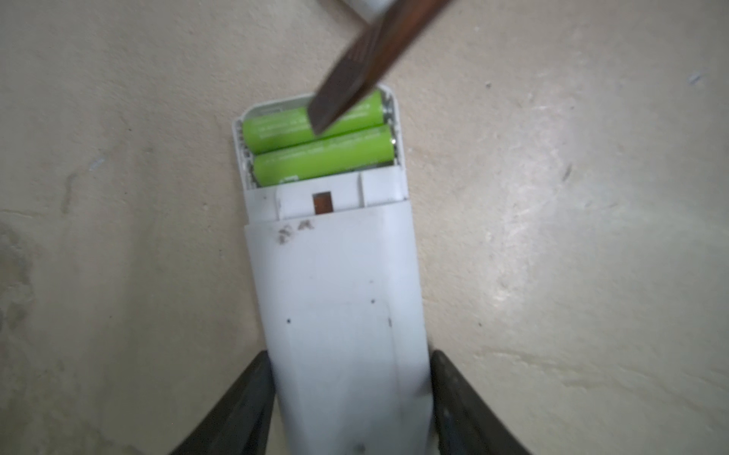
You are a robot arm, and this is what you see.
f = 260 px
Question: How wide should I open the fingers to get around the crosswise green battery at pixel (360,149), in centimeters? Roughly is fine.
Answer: 1 cm.

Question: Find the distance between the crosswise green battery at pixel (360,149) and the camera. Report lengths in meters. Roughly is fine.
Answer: 0.08 m.

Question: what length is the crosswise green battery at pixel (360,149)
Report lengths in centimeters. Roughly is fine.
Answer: 4 cm.

